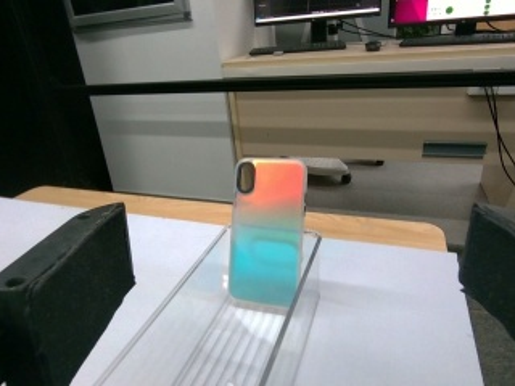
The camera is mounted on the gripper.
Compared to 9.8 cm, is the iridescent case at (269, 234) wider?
no
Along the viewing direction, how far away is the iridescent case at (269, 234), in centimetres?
about 34.3 cm
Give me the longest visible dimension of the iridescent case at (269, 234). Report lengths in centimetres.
about 14.3 cm
